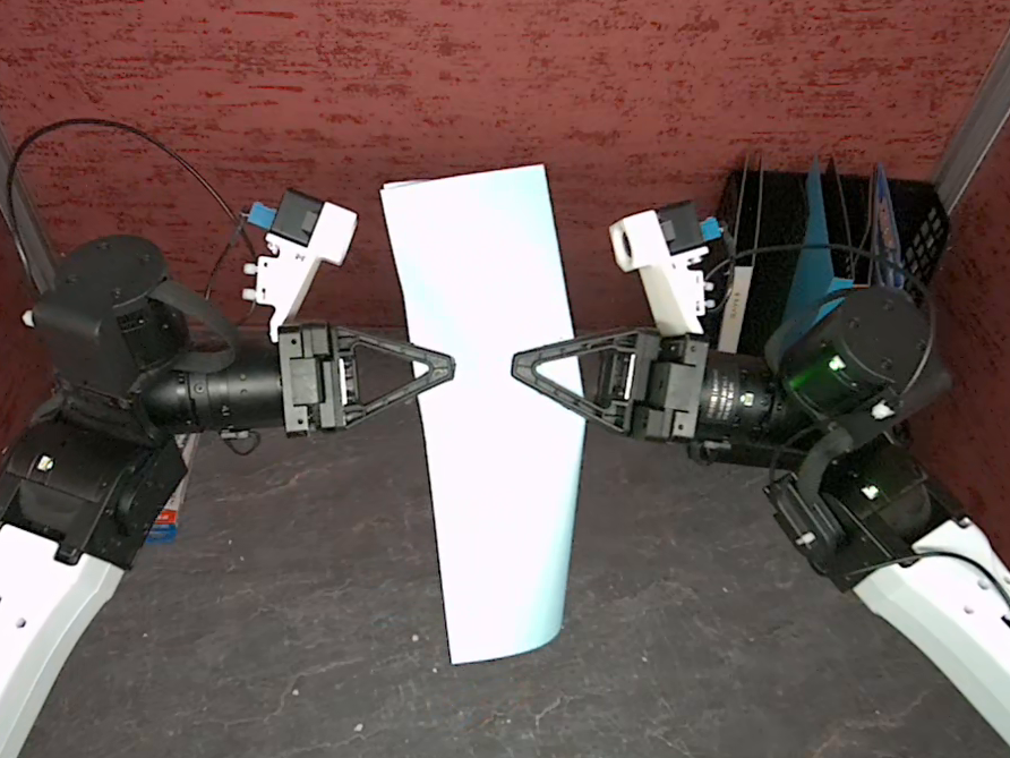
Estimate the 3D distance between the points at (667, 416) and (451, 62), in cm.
62.2
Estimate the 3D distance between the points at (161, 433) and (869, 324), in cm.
39.2
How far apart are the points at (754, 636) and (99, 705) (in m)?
0.729
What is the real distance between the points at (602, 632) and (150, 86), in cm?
82.3
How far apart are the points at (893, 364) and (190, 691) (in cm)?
75.6
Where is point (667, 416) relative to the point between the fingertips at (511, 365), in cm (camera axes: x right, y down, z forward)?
8.6, 3.1, -3.8
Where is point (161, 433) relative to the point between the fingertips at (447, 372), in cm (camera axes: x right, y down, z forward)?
-16.3, 3.7, -5.4
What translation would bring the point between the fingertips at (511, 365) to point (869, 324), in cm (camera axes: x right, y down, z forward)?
18.6, -1.8, -6.7
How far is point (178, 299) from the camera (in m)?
0.424
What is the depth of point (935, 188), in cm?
104.2
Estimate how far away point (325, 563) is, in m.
0.993
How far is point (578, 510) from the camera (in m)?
0.527
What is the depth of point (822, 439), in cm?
47.2
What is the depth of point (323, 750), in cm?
85.2
